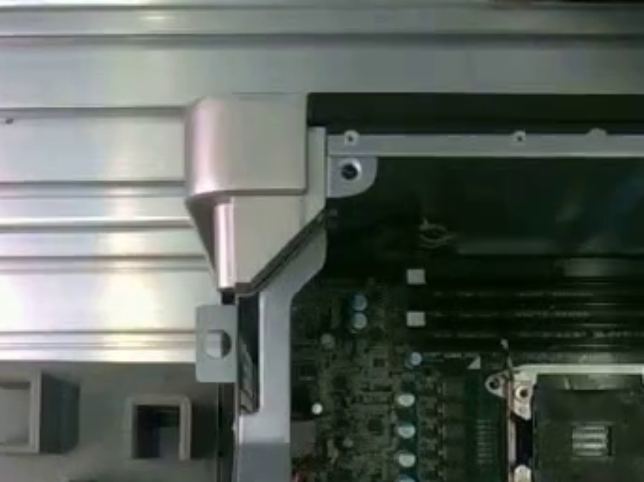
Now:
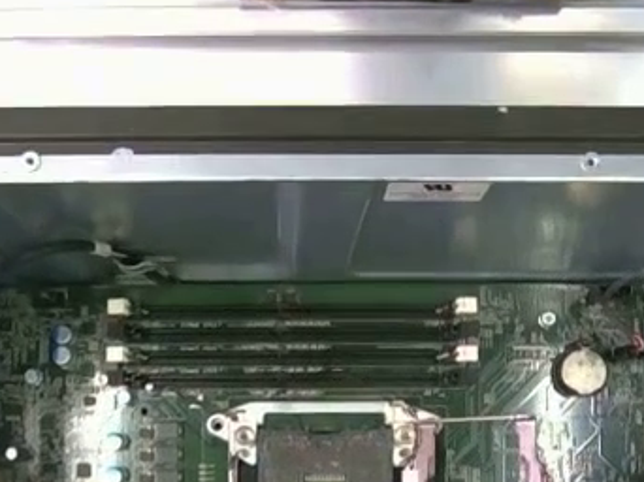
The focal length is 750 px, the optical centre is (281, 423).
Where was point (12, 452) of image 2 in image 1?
[317, 408]
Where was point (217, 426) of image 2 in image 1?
[494, 385]
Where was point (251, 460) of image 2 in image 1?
[526, 415]
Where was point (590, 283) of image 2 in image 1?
out of view
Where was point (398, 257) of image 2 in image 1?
out of view
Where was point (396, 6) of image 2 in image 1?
[631, 8]
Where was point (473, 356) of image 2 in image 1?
out of view
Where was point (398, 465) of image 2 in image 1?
out of view
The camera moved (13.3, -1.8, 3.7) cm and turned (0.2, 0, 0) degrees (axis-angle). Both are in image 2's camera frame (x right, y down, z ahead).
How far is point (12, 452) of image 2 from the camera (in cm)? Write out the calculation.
In image 1: (317, 408)
Lens distortion: small
Corrected for the turn = (317, 408) rotated by (-0.2, 0, 0) degrees = (317, 411)
Disparity in x = 317 - 12 = 305 px
Pixels from centre = 317 - 281 = 36 px
Depth = (focal length * move right - pixels from centre * move ahead) / disparity = (750 * 13.3 - 36 * 3.7) / 305 = (9975 - 133.2) / 305 = 9841.8 / 305 = 32.3 cm
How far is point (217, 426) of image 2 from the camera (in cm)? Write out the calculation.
In image 1: (494, 385)
Lens distortion: small
Corrected for the turn = (494, 385) rotated by (-0.2, 0, 0) degrees = (494, 388)
Disparity in x = 494 - 217 = 277 px
Pixels from centre = 494 - 281 = 213 px
Depth = (focal length * move right - pixels from centre * move ahead) / disparity = (750 * 13.3 - 213 * 3.7) / 277 = (9975 - 788.1) / 277 = 9186.9 / 277 = 33.2 cm
